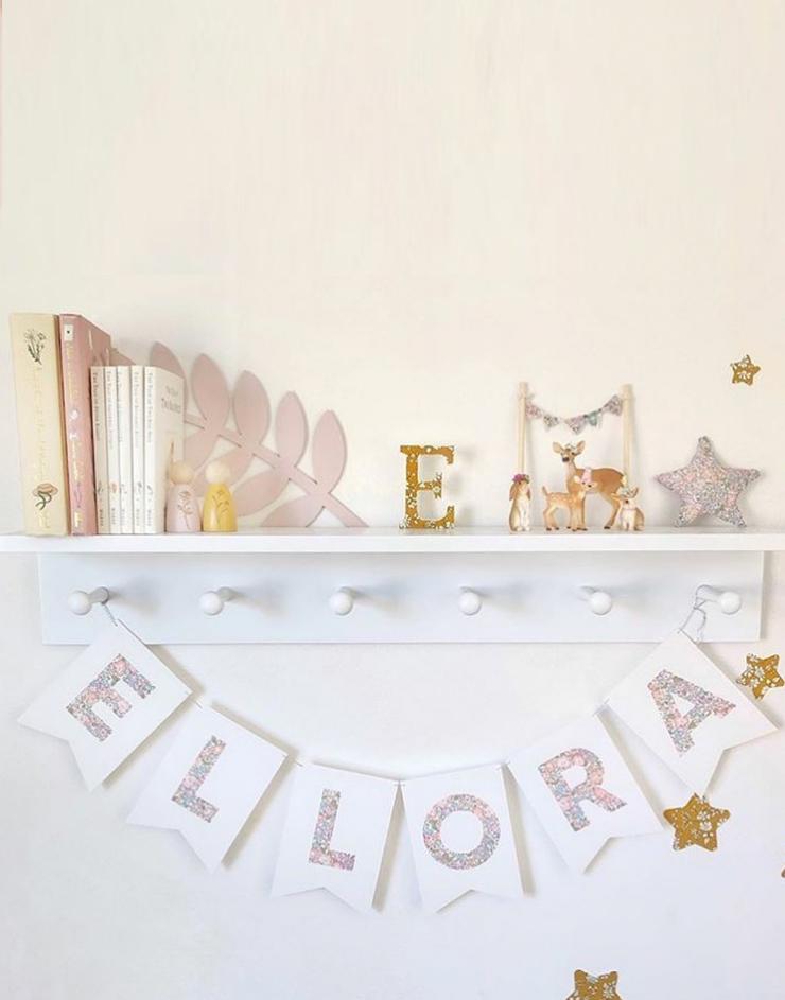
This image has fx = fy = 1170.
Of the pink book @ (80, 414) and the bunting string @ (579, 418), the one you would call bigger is the pink book.
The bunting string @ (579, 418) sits 1107 mm from the camera.
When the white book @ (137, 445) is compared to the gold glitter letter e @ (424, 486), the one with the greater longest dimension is the white book.
